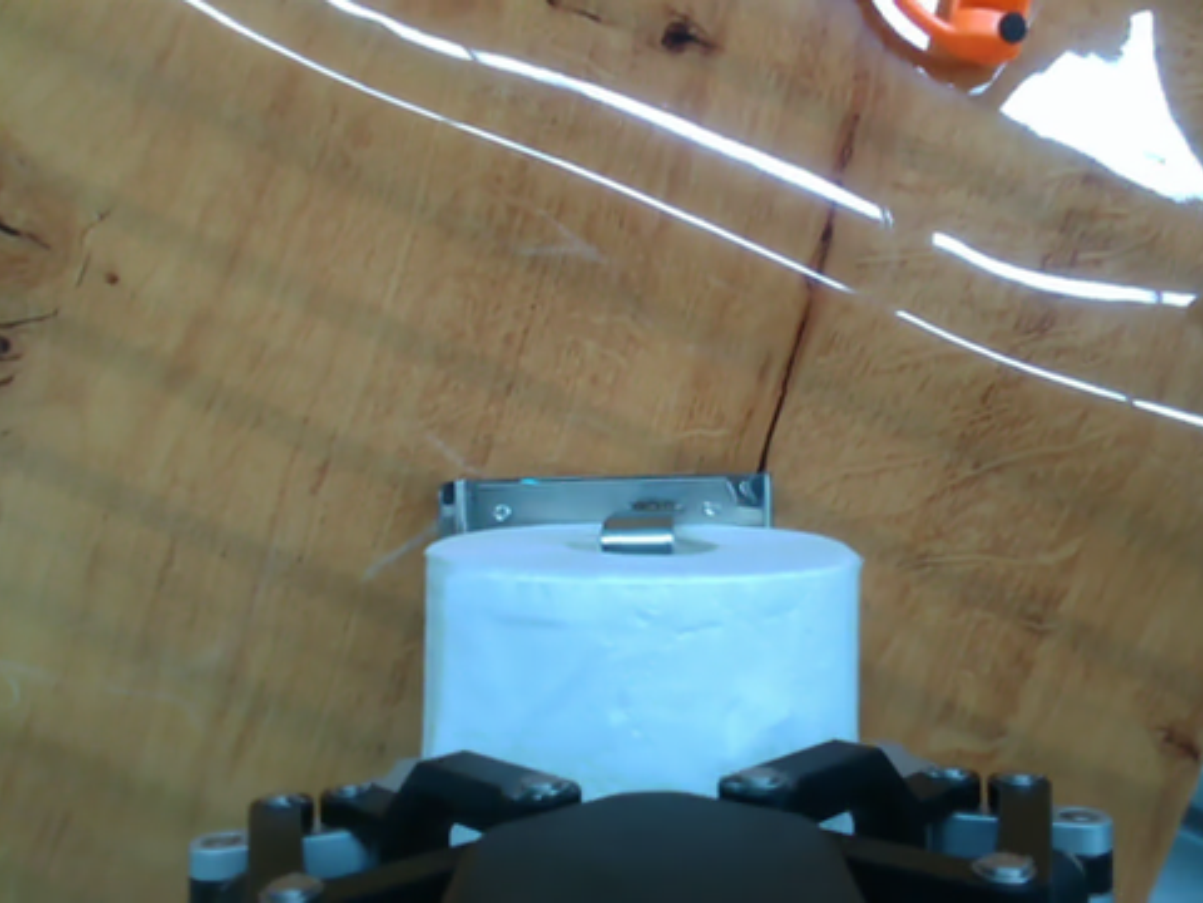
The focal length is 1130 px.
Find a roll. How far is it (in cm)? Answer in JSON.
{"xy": [637, 673], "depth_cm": 23.6}
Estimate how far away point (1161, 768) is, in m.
0.36
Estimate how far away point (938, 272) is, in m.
0.36
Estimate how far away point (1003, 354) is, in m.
0.36
